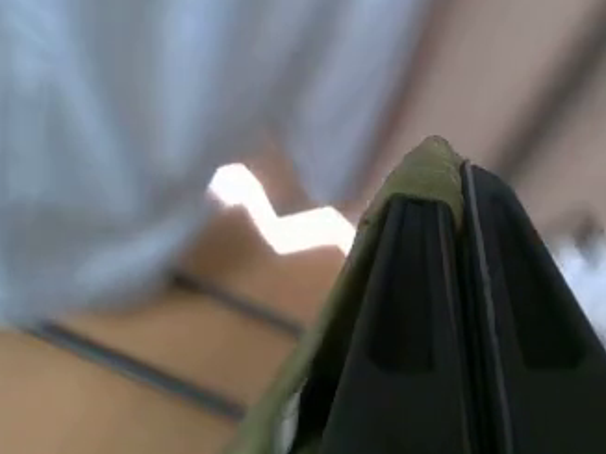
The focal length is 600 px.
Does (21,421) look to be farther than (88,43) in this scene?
Yes

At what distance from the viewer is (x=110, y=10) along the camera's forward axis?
47.1 cm

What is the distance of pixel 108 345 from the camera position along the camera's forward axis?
33.44 inches

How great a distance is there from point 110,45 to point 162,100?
88 millimetres

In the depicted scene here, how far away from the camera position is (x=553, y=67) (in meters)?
0.762

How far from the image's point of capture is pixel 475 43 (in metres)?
0.776

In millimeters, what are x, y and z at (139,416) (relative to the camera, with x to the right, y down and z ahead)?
(-199, 238, 811)

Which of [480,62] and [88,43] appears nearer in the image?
[88,43]

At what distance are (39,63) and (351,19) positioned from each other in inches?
11.33

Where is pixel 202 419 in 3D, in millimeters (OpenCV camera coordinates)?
(-124, 250, 821)

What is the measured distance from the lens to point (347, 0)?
1.919 ft

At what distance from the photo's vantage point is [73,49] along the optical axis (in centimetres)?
48.4

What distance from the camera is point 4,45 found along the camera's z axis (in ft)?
1.514

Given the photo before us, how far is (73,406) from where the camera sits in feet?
2.633

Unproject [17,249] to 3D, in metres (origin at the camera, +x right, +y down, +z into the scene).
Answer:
(-0.280, 0.022, 0.661)

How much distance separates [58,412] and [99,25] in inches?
20.18

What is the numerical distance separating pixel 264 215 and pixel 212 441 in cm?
35.9

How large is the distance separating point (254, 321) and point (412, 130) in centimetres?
36.9

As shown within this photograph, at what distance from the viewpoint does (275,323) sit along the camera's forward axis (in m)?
0.914

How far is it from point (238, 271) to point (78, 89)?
472 mm
